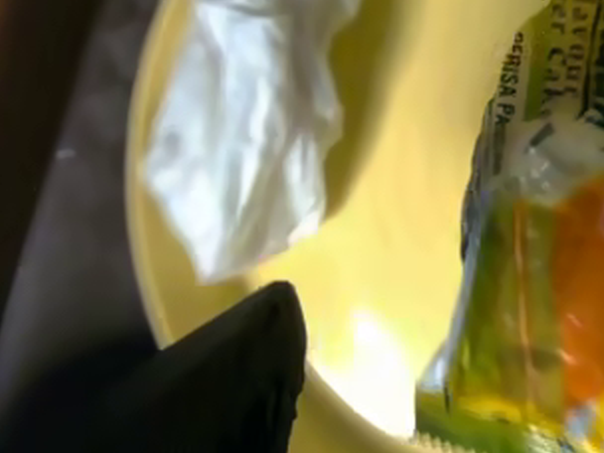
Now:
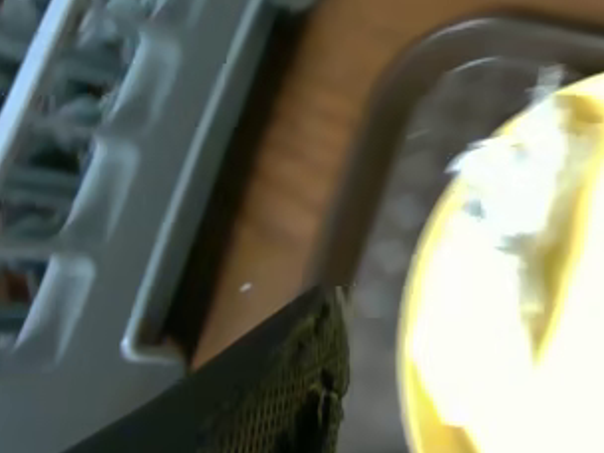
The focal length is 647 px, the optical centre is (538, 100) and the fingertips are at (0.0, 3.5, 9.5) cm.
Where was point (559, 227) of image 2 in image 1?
out of view
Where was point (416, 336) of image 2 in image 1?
[152, 166]
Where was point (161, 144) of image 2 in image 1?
out of view
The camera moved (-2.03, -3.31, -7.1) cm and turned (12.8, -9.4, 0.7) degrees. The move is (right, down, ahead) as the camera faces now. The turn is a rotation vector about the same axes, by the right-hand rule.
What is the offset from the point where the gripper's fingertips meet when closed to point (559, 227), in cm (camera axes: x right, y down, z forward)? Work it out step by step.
In image 1: out of view, so can't triangulate
Depth ≈ 22.1 cm
Right of the camera = (x - centre x) · depth / focal length = (559 - 538) · 22.1 / 647 = 0.7 cm
Down from the camera = (y - centre y) · depth / focal length = (227 - 100) · 22.1 / 647 = 4.3 cm
Offset = (right, down, depth) - fingertips = (0.7, 4.3, 22.1) - (0.0, 3.5, 9.5) = (0.7, 0.8, 12.6) cm
Is that point where the fingertips would close? no
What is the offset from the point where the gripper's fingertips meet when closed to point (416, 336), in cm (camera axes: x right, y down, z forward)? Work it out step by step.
In image 1: (152, 166)
Lens distortion: small
With the camera's turn undone = (152, 166) rotated by (-12.8, 9.4, -0.7) degrees = (272, 311)
Parallax in x = 272 - 416 = -144 px
Pixels from centre = 272 - 538 = -266 px
Depth = (focal length · move right - pixels from centre · move ahead) / parallax = (647 · (-2.03) - (-266) · (-7.1)) / (-144) = (-1313.41 - 1888.6) / (-144) = -3202.01 / (-144) = 22.2 cm
Right of the camera = (x - centre x) · depth / focal length = (416 - 538) · 22.2 / 647 = -4.2 cm
Down from the camera = (y - centre y) · depth / focal length = (336 - 100) · 22.2 / 647 = 8.1 cm
Offset = (right, down, depth) - fingertips = (-4.2, 8.1, 22.2) - (0.0, 3.5, 9.5) = (-4.2, 4.6, 12.7) cm
Is that point where the fingertips would close? no
